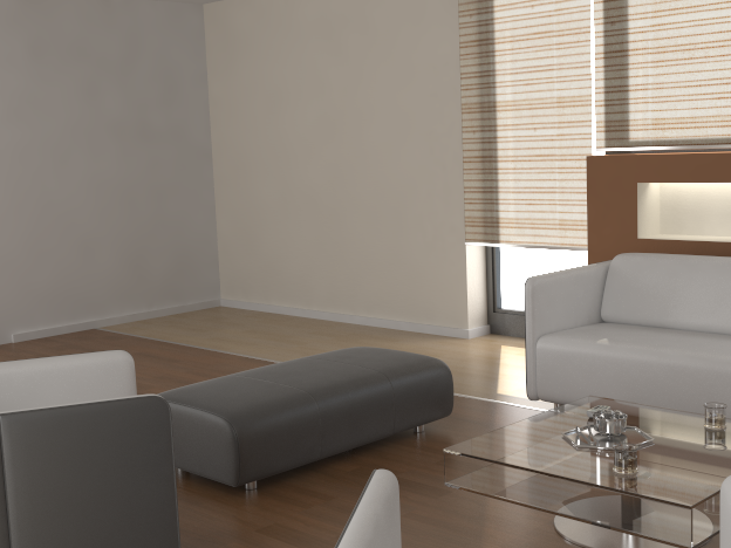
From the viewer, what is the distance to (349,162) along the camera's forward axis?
7.56 metres

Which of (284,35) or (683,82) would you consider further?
(284,35)

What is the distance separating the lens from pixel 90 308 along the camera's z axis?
26.1 feet

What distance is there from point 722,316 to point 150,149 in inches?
194

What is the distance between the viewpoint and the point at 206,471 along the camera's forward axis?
13.3 feet

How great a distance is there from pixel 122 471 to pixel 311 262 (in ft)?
16.8

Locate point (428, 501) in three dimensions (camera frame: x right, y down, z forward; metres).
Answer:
(0.23, 0.85, 3.88)

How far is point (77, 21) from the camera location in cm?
774

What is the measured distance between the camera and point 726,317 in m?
4.89

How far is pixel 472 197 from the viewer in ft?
22.2

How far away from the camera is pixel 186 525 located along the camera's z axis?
3.74 metres

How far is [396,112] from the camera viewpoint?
7.18 metres

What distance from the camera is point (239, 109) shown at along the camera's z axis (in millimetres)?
8374

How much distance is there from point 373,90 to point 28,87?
8.18 feet

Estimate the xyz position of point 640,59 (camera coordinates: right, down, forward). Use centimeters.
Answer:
(154, -120, 582)

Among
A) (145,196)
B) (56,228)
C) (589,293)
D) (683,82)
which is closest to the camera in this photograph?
(589,293)

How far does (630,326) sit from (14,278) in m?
4.50

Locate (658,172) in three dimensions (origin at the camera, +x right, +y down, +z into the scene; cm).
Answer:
(162, -56, 573)

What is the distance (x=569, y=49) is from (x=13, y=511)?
14.5 ft

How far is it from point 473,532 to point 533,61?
357 centimetres

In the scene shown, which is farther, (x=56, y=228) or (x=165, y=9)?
(x=165, y=9)

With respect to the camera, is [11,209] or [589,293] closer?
[589,293]

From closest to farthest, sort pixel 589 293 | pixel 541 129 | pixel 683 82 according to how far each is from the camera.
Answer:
pixel 589 293, pixel 683 82, pixel 541 129
